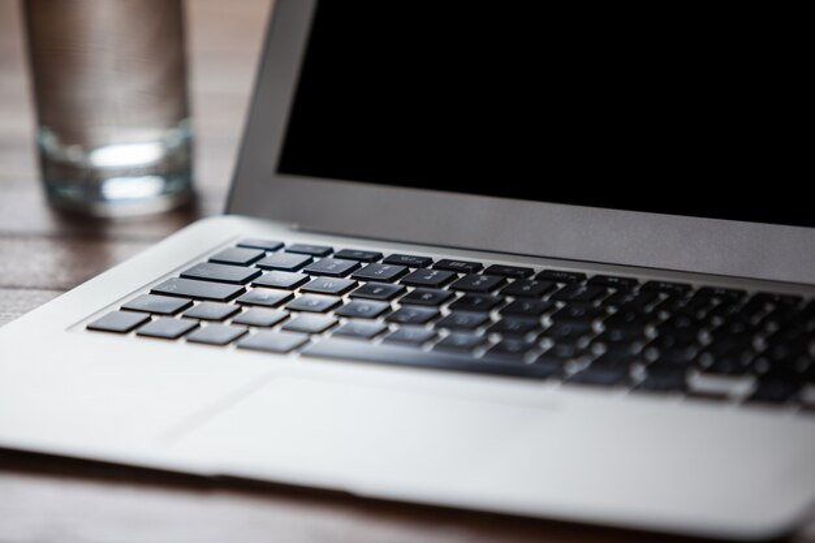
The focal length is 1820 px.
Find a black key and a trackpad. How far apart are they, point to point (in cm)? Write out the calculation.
Black key: at (417, 358), depth ≈ 62.9 cm
Trackpad: at (358, 435), depth ≈ 58.5 cm
Gap across the image ≈ 3.0 cm
Depth gap = 62.9 - 58.5 = 4.4 cm
Distance = √(gap across the image² + depth gap²) = √(3.0² + 4.4²) = 5.3 cm
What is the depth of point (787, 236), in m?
0.69
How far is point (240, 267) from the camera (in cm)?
72.8
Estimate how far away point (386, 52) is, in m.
0.79
